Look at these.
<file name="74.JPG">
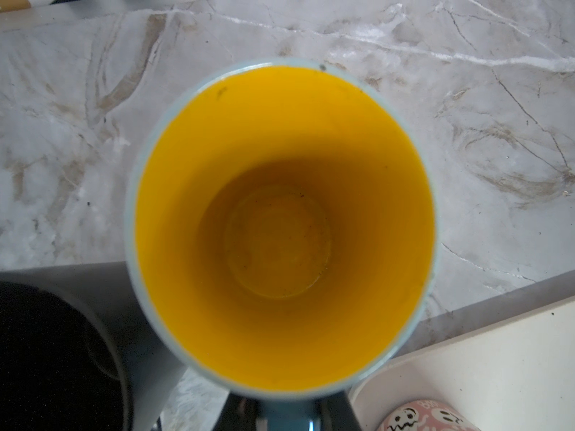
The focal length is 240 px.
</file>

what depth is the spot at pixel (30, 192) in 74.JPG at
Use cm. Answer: 17.0 centimeters
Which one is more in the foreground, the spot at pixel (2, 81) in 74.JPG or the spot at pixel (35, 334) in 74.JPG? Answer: The spot at pixel (35, 334) in 74.JPG
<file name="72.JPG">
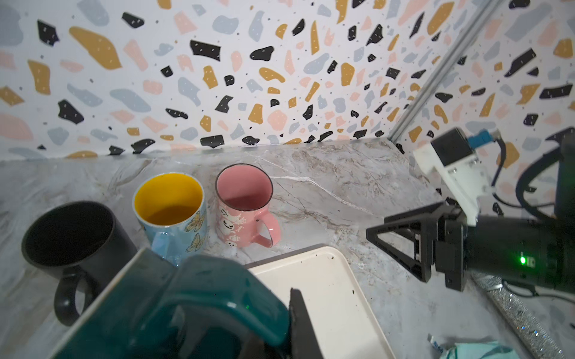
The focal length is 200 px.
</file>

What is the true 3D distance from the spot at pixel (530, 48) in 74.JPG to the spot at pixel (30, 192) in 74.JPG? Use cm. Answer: 41.2 centimeters
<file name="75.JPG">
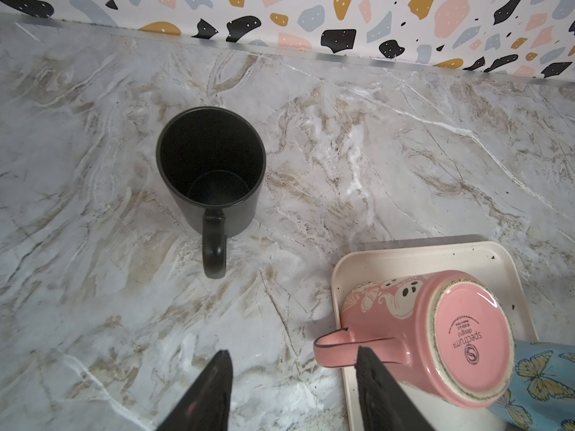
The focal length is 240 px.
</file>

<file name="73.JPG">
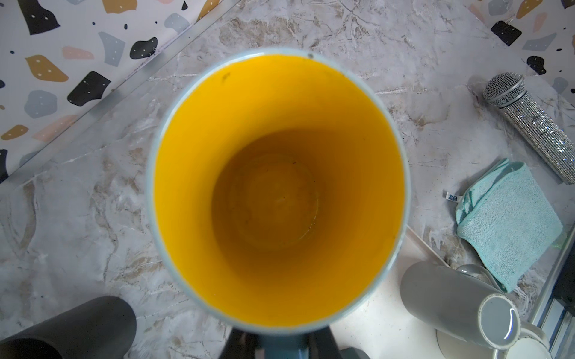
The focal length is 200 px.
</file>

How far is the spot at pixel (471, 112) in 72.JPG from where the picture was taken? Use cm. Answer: 58.7 centimeters
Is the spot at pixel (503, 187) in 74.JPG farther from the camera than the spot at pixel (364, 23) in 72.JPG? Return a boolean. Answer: False
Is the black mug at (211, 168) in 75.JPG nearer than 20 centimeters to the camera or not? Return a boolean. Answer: False
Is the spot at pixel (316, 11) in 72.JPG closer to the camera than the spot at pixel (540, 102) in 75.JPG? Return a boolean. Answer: True
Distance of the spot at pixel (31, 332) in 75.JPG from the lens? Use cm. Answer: 21.3 centimeters
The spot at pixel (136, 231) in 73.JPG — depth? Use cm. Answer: 28.3 centimeters
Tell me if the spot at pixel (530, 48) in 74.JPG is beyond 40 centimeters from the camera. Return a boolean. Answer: False
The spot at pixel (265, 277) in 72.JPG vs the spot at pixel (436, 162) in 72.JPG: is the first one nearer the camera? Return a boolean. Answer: False
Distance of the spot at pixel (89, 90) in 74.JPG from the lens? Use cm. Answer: 18.1 centimeters
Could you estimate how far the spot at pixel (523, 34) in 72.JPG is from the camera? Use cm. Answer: 48.6 centimeters
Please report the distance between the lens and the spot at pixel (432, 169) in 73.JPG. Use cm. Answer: 35.2 centimeters
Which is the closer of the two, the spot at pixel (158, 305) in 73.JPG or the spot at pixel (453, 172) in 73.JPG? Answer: The spot at pixel (158, 305) in 73.JPG
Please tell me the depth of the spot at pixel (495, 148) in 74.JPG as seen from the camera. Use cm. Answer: 20.3 centimeters
